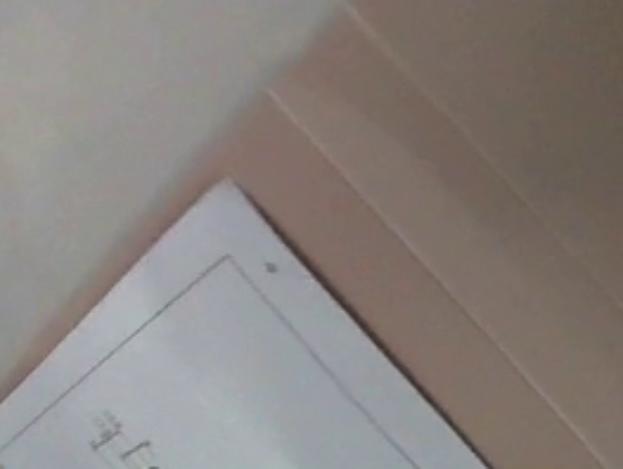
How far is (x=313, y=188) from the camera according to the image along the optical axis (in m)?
0.14

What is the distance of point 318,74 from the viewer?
0.400 ft

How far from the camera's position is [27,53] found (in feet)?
0.53

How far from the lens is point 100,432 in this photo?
9.10 inches

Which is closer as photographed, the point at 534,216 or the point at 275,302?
the point at 534,216

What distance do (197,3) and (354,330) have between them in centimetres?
5.5

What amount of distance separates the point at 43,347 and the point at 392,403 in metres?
0.11

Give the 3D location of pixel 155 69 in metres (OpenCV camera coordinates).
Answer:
(-0.024, -0.026, 0.142)

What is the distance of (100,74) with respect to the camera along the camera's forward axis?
15.2cm

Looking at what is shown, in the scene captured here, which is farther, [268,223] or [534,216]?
[268,223]

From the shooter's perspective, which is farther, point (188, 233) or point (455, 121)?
point (188, 233)

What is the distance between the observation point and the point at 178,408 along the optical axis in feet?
0.65

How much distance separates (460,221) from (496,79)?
2.2 cm

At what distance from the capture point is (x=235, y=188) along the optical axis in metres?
0.14

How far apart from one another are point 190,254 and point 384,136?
0.176ft

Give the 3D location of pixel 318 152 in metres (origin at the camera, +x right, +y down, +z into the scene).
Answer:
(0.001, -0.011, 0.130)

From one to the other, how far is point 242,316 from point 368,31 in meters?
0.07

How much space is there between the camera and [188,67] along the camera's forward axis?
137 millimetres

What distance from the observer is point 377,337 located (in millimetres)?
145

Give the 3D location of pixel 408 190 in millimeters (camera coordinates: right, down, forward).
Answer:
(13, -6, 124)

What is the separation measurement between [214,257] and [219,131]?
0.03 metres
